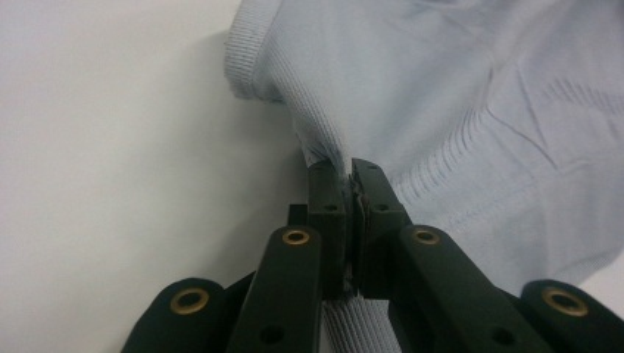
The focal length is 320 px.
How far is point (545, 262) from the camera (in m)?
0.19
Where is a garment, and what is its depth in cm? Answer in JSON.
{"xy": [421, 97], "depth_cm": 21.0}
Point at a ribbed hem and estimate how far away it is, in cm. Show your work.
Pixel: (256, 13)
Endpoints: (229, 41), (261, 49)
Apparent span = √((261 - 229)² + (49 - 41)²) = 33 px
Physical span ≈ 1.4 cm
Depth = focal length · physical span / apparent span = 320 · 1.4 / 33 = 13.6 cm
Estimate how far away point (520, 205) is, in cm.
20.1
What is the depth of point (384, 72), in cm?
21.1
